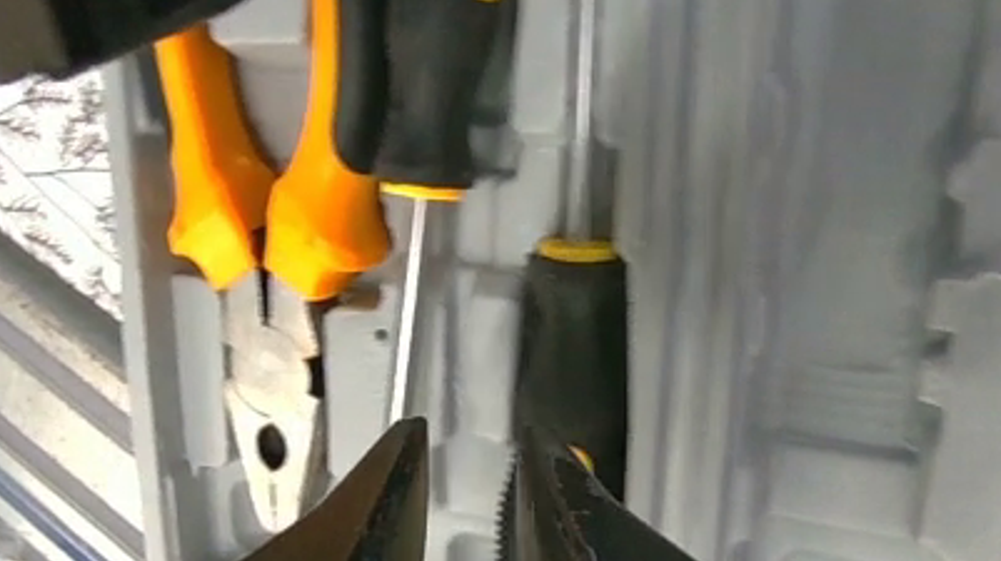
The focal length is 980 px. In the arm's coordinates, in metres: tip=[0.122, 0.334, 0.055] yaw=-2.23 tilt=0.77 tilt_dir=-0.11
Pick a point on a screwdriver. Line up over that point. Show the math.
Screwdriver: at (575, 287)
Where the gripper would land: (541, 396)
Offset right in the picture: about 0.005 m
Offset up in the picture: about 0.019 m
Picture right, in the arm's axes = (cos(yaw), sin(yaw)) = (cos(-2.23), sin(-2.23)) = (-0.612, -0.790)
Picture up, in the arm's axes = (-sin(yaw), cos(yaw)) = (0.790, -0.612)
Move = offset right * picture right + offset up * picture up = 0.005 * (-0.612, -0.790) + 0.019 * (0.790, -0.612) = (0.012, -0.016) m
New position = tip + move = (0.122, 0.334) + (0.012, -0.016) = (0.134, 0.318) m
Length of the move = sqrt(0.012^2 + (-0.016)^2) = 0.02000 m
Lined up to begin with (within 0.02 m)? 0.02000 >= 0.02, so no
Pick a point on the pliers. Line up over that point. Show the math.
Pliers: at (280, 243)
Where the gripper would land: (541, 396)
Offset right in the picture: about -0.054 m
Offset up in the picture: about 0.024 m
Picture right, in the arm's axes = (cos(yaw), sin(yaw)) = (cos(-2.23), sin(-2.23)) = (-0.612, -0.790)
Picture up, in the arm's axes = (-sin(yaw), cos(yaw)) = (0.790, -0.612)
Move = offset right * picture right + offset up * picture up = -0.054 * (-0.612, -0.790) + 0.024 * (0.790, -0.612) = (0.052, 0.028) m
New position = tip + move = (0.122, 0.334) + (0.052, 0.028) = (0.174, 0.362) m
Length of the move = sqrt(0.052^2 + 0.028^2) = 0.059 m
Lined up to begin with (within 0.02 m)? 0.059 >= 0.02, so no
